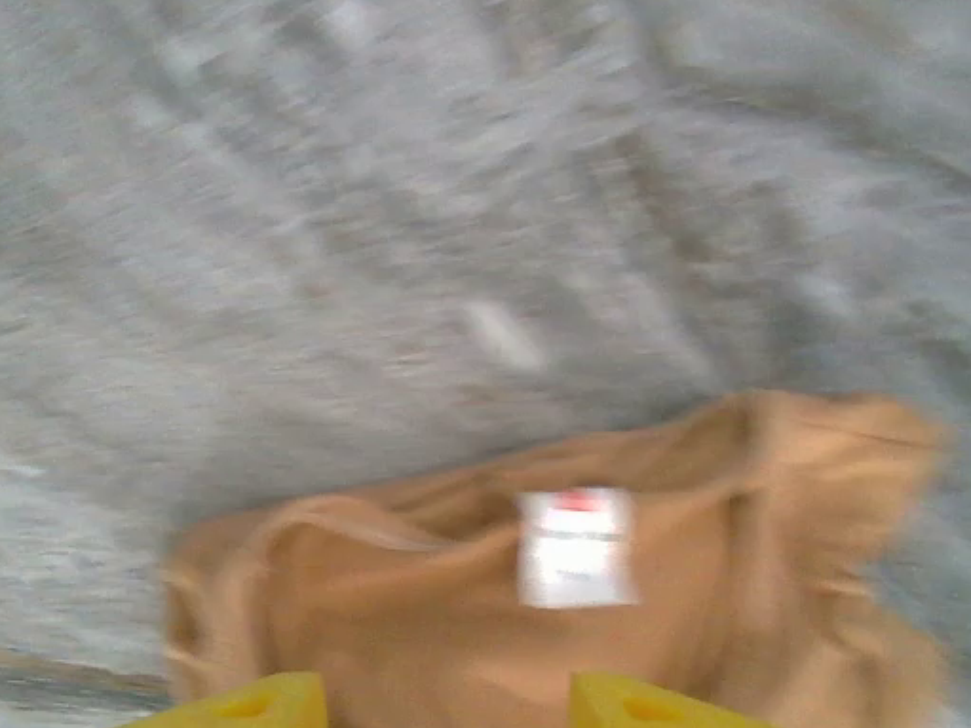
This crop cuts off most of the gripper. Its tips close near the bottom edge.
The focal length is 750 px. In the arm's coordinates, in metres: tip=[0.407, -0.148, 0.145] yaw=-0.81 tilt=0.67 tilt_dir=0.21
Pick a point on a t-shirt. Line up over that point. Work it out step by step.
T-shirt: pixel (426, 601)
Spot straight below the gripper: (293, 617)
Offset right in the picture ~ 0.034 m
Offset up in the picture ~ 0.002 m
Picture right, in the arm's axes = (cos(yaw), sin(yaw)) = (cos(-0.81), sin(-0.81)) = (0.689, -0.724)
Picture up, in the arm's axes = (-sin(yaw), cos(yaw)) = (0.724, 0.689)
Move = offset right * picture right + offset up * picture up = 0.034 * (0.689, -0.724) + 0.002 * (0.724, 0.689) = (0.025, -0.023) m
New position = tip + move = (0.407, -0.148) + (0.025, -0.023) = (0.432, -0.171) m
Length of the move = sqrt(0.025**2 + (-0.023)**2) = 0.034 m
Already lined up (within 0.02 m)? 0.034 >= 0.02, so no
